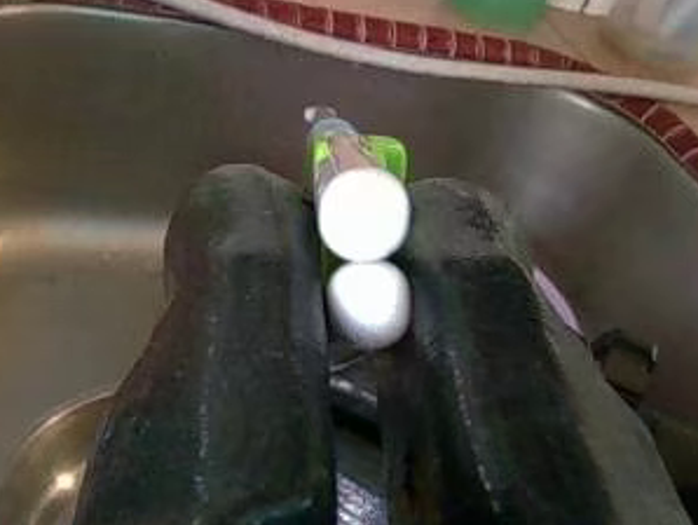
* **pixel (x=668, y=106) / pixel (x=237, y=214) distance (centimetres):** 53
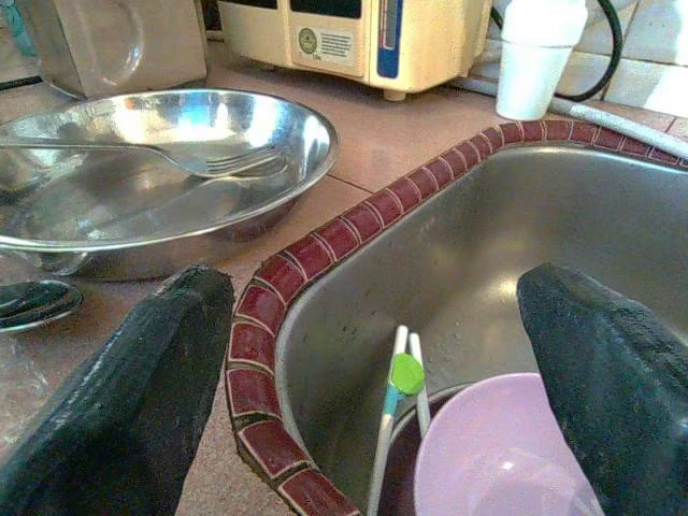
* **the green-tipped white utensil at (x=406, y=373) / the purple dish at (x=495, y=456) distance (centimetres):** 7
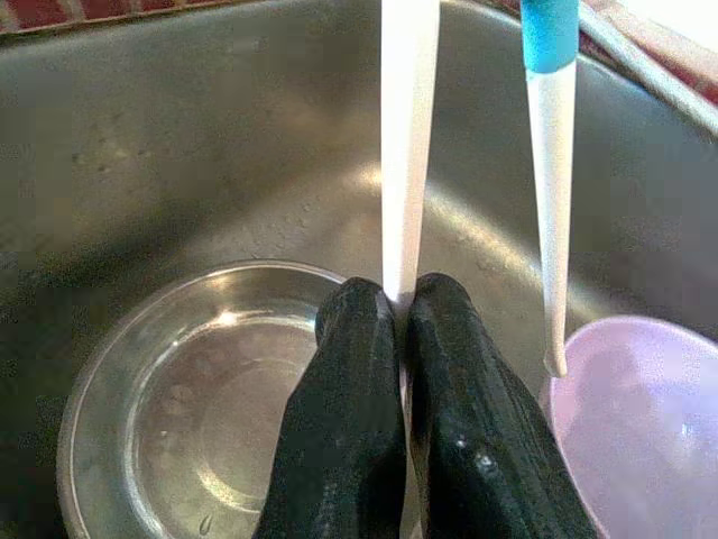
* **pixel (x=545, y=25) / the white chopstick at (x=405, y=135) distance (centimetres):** 3
